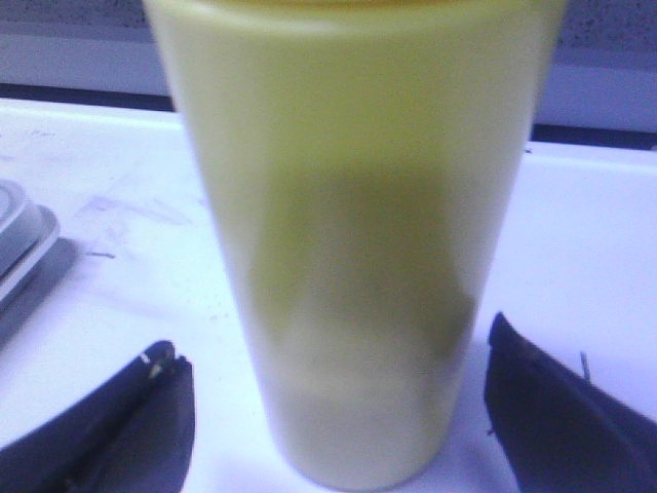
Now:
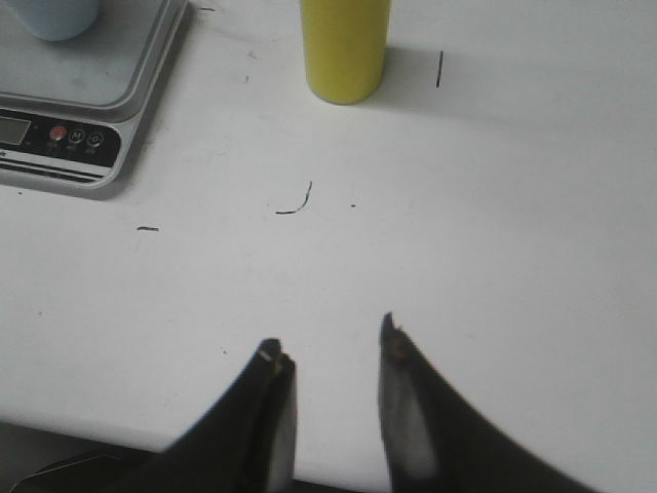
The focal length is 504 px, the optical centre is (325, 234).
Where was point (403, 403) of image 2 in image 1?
on the gripper
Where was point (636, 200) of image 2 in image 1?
out of view
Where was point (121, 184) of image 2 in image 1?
out of view
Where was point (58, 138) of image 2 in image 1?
out of view
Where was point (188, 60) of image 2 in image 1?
[20, 357]
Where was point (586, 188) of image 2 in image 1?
out of view
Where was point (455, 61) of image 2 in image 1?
[619, 377]
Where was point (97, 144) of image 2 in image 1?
out of view
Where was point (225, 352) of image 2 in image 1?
out of view
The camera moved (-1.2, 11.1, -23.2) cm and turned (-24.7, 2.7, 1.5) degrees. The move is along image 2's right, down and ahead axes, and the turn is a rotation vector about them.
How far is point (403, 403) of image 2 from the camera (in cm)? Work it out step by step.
In image 1: it moves with the camera, so can't triangulate
Depth ~ 8.7 cm
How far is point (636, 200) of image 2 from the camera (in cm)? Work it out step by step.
In image 1: out of view, so can't triangulate
Depth ~ 36.6 cm
